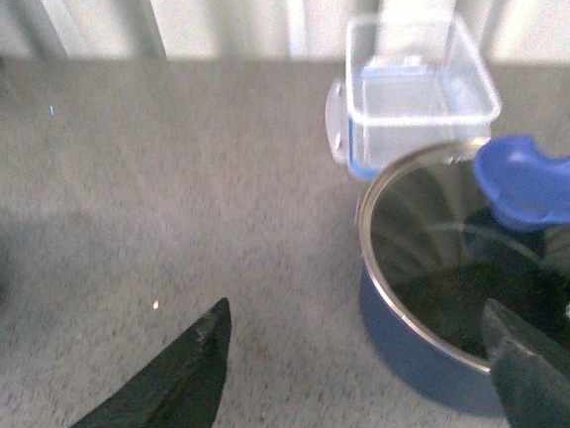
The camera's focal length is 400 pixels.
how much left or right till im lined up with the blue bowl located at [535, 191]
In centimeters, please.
right: 9.9 centimeters
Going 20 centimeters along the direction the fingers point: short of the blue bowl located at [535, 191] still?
no
